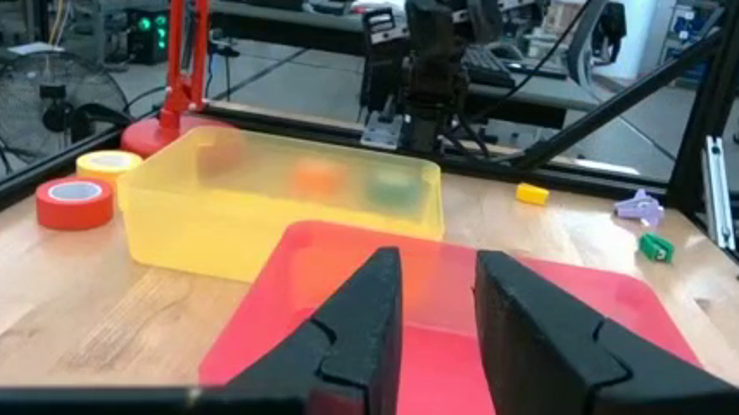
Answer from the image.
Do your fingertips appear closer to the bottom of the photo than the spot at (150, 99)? Yes.
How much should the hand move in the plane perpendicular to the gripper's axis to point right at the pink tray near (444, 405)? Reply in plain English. Needs 2.7 centimeters to the right and 19.8 centimeters down to point at the pink tray.
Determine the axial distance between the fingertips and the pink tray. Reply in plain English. Still 17.7 centimeters.
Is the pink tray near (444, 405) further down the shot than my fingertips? Yes.
